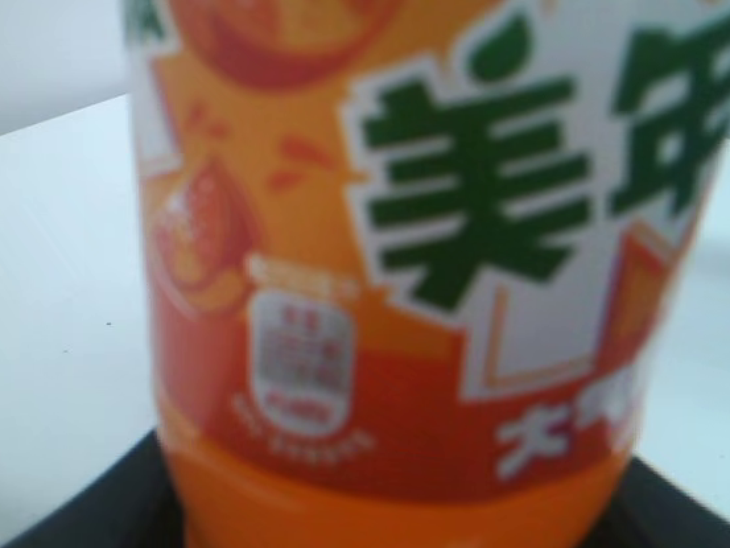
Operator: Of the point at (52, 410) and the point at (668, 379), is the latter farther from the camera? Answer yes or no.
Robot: Yes.
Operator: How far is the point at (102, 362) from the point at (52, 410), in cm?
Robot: 3.2
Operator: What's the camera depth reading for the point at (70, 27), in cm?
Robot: 61.9
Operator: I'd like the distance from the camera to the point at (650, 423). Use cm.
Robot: 28.1
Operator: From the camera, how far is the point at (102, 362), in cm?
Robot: 29.0
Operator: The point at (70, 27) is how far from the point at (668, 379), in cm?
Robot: 60.1
